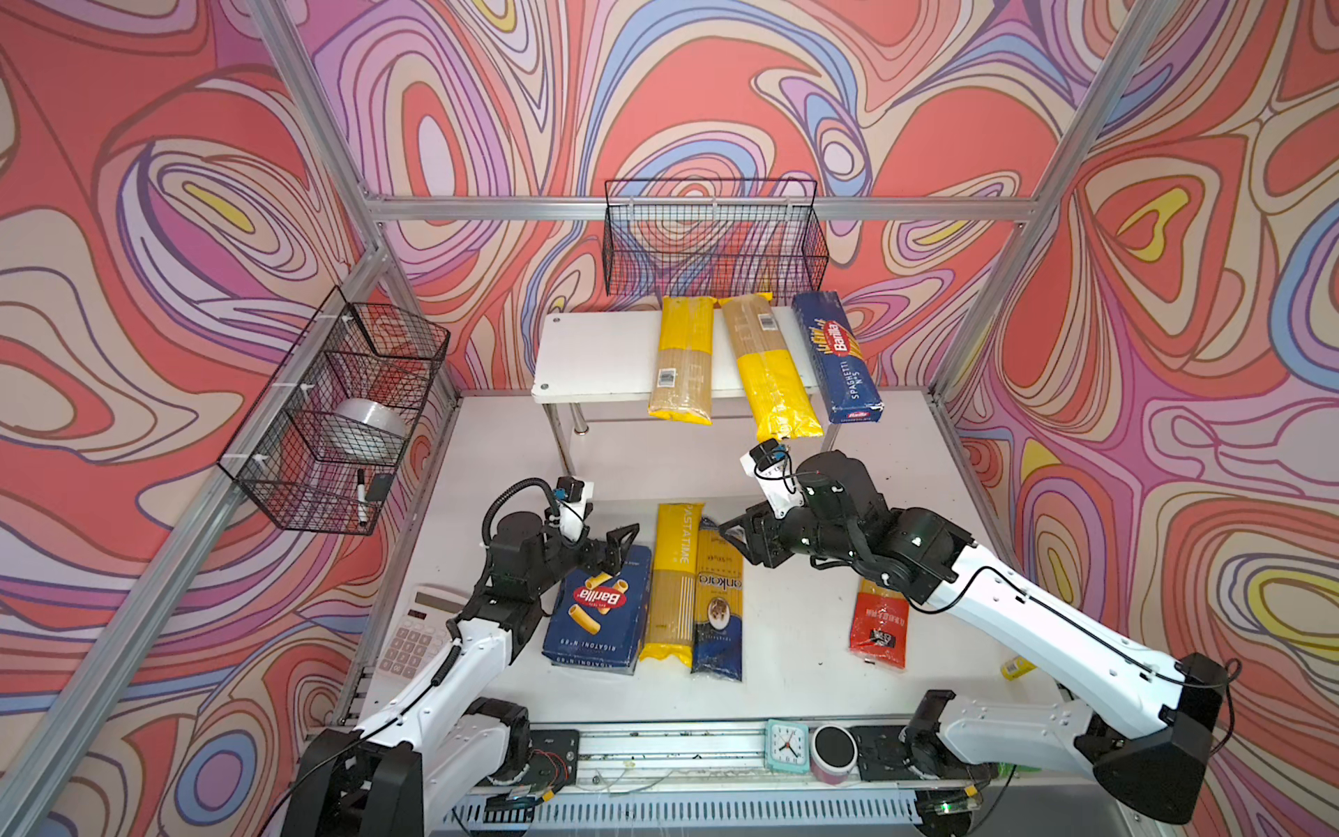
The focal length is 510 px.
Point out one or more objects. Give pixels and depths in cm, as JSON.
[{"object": "clear yellow-top spaghetti bag", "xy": [683, 392], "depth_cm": 72.4}, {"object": "blue Barilla spaghetti box", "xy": [852, 397], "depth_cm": 69.0}, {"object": "teal alarm clock", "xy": [787, 741], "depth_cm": 74.8}, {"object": "pink round speaker", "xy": [833, 749], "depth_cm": 70.9}, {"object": "blue Barilla rigatoni box", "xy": [595, 623], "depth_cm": 81.2}]
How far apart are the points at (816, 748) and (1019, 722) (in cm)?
26.7
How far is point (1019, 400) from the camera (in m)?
1.00
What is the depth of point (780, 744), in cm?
74.3
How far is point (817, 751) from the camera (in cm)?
70.6
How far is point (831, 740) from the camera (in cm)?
71.8
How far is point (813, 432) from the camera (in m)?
0.69
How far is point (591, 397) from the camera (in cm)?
74.8
